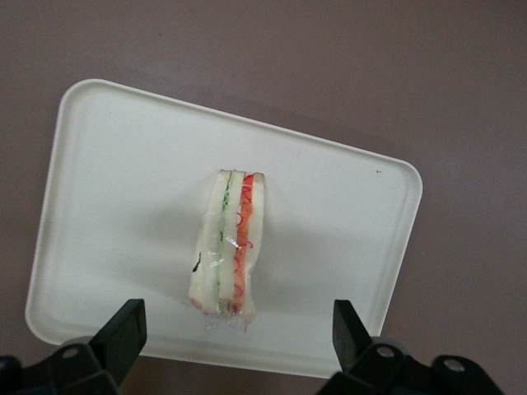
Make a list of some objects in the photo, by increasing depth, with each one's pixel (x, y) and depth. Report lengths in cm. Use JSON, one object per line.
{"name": "wrapped sandwich", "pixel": [229, 242], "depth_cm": 26.9}
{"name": "white tray", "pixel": [132, 173], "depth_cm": 31.4}

